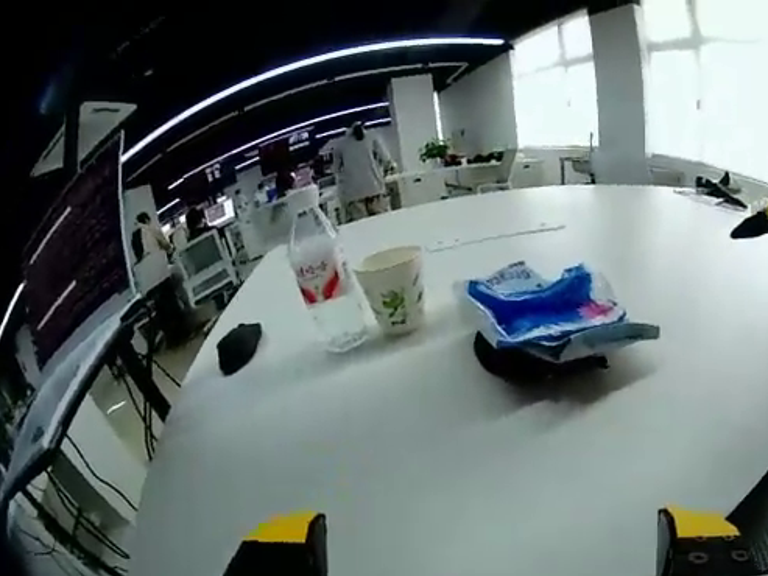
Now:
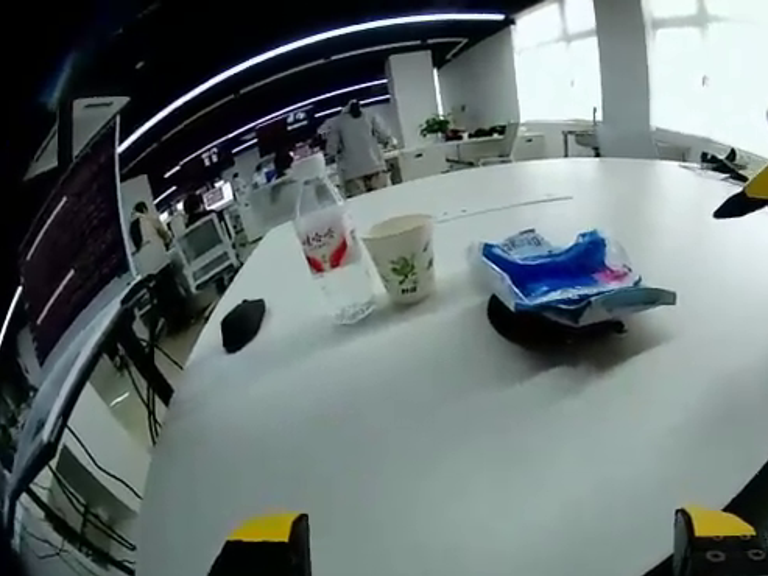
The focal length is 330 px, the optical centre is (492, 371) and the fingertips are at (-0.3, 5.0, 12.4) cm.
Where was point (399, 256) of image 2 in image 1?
[389, 289]
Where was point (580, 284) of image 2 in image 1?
[563, 319]
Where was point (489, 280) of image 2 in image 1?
[475, 317]
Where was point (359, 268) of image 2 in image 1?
[351, 300]
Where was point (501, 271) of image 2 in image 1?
[485, 309]
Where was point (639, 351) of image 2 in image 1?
[622, 384]
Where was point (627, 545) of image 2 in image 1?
[613, 568]
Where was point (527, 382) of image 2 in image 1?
[512, 414]
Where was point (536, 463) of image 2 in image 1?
[518, 493]
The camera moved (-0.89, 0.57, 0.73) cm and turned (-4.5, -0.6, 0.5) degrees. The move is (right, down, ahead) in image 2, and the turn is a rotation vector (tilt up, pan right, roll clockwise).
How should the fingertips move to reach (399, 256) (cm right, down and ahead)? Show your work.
Same point in image 1: (389, 289)
Lens distortion: small
Without the rotation = (389, 289) rotated by (4.5, 0.6, -0.5) degrees = (390, 262)
Disparity in x = 390 - 399 = -9 px, too small to triangulate
Depth by eye: about 28.9 cm
Right of the camera: about -8.8 cm
Down from the camera: about -10.9 cm
From the fingertips = (right, down, depth) - fingertips = (-8.8, -10.9, 28.9) - (-0.3, 5.0, 12.4) = (-8.5, -15.9, 16.5) cm
Is that point where the fingertips would close? no
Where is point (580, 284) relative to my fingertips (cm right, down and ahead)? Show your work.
Same point in image 1: (563, 319)
Lens distortion: too large to triangulate
Depth by eye: about 26.2 cm
Right of the camera: about 7.3 cm
Down from the camera: about -7.3 cm
From the fingertips = (right, down, depth) - fingertips = (7.3, -7.3, 26.2) - (-0.3, 5.0, 12.4) = (7.6, -12.3, 13.8) cm
Is that point where the fingertips would close? no
